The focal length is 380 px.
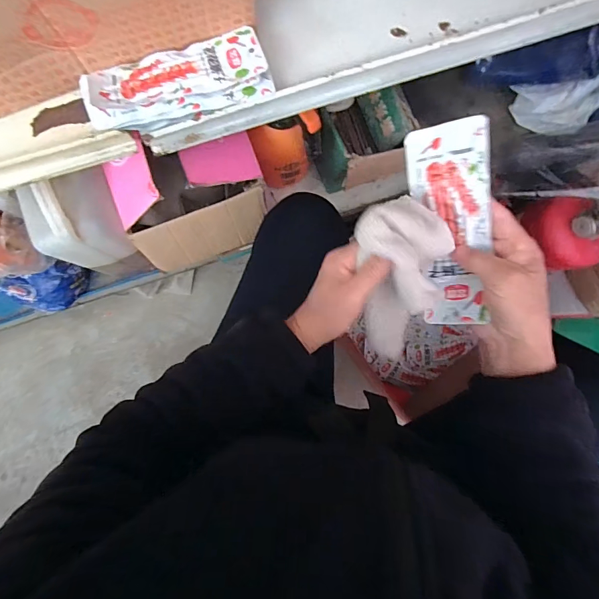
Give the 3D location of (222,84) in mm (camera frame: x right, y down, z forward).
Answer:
(-78, -219, 390)

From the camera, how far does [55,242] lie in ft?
1.704

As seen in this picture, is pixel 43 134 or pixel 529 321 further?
pixel 43 134

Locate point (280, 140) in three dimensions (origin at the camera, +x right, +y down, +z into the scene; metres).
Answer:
(-0.030, -0.248, 0.599)

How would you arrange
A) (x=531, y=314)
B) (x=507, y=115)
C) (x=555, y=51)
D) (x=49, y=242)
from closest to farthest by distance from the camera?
1. (x=531, y=314)
2. (x=49, y=242)
3. (x=555, y=51)
4. (x=507, y=115)

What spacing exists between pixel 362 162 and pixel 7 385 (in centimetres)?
91.3

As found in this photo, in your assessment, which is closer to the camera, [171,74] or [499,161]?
[171,74]

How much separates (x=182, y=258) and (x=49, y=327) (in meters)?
0.510

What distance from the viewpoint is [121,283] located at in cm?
78.8

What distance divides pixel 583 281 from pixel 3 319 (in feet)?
3.731

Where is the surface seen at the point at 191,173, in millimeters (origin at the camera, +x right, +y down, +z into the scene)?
(-140, -164, 501)

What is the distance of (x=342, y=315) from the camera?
12.75 inches

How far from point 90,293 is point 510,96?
0.886m

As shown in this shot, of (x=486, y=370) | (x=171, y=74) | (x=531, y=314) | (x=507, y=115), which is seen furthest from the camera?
(x=507, y=115)

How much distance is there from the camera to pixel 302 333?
1.117 feet

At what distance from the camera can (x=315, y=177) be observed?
77.4 centimetres

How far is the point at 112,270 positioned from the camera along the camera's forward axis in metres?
0.686

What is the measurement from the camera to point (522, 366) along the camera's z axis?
317mm

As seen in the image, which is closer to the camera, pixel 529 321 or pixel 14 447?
pixel 529 321

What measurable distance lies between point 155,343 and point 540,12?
3.048 ft

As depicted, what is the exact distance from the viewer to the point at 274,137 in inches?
23.37

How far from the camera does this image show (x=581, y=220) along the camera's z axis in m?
0.585

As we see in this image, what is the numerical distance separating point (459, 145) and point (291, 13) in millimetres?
254
